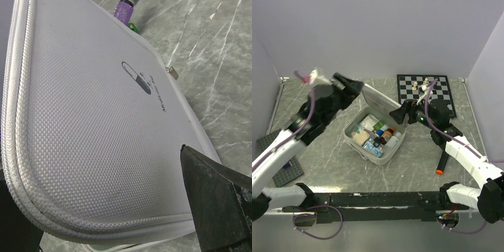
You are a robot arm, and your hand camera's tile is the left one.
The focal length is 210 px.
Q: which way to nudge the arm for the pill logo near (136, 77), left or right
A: right
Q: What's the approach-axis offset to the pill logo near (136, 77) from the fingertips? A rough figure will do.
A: roughly 9 cm
